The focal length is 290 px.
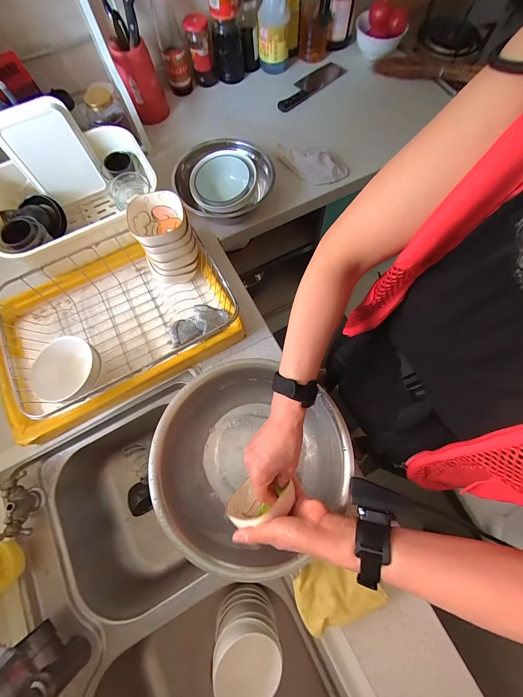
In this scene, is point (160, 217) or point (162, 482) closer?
point (162, 482)

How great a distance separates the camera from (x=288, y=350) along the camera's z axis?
364 millimetres

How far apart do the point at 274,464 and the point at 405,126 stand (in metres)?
1.05

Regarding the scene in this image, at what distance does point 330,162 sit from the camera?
70.6cm

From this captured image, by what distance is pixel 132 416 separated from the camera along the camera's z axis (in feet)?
1.90

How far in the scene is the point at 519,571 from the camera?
25.7cm

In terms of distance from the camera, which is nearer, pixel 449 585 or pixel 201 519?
pixel 449 585

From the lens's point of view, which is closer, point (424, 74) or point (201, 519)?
point (201, 519)

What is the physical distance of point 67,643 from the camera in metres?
0.46

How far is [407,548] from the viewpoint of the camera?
297 millimetres

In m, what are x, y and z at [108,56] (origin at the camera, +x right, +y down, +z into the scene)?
(-0.335, -0.642, 0.631)

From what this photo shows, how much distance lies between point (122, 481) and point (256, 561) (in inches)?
15.59

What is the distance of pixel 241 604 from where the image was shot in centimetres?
52.6

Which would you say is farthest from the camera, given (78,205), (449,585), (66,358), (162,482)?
(78,205)

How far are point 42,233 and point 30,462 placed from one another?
0.45 metres

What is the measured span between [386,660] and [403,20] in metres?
1.55

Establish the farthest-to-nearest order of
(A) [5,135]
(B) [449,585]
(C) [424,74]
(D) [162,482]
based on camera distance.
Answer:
(C) [424,74], (A) [5,135], (D) [162,482], (B) [449,585]

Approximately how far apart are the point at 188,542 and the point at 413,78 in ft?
4.32

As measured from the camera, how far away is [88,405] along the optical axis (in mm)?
523

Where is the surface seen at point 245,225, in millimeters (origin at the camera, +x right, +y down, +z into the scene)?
(-39, -294, 686)

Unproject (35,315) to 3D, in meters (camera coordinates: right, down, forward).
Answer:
(-0.472, -0.069, 0.620)

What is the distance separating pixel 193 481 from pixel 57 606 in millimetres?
288

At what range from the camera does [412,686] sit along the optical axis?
42.8 cm
